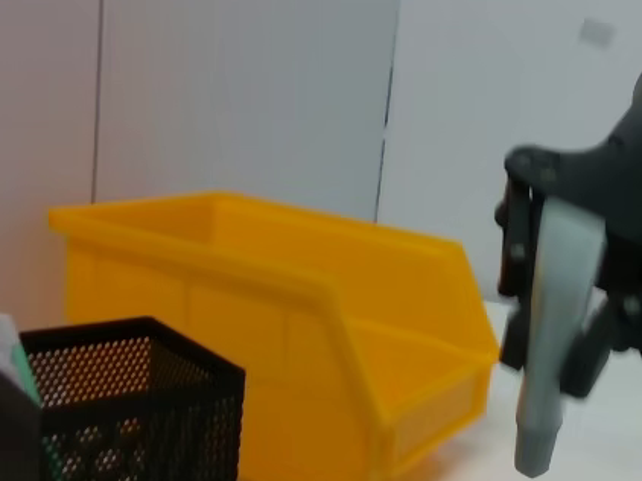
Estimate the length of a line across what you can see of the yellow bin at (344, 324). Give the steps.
Actual size ≈ 23.5 cm
Opposite edges: (66, 304), (486, 394)
Size in the image = √((486 − 66)² + (394 − 304)²) = 430 px
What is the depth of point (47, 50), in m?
0.519
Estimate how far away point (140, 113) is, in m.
0.594
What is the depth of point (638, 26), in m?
0.843
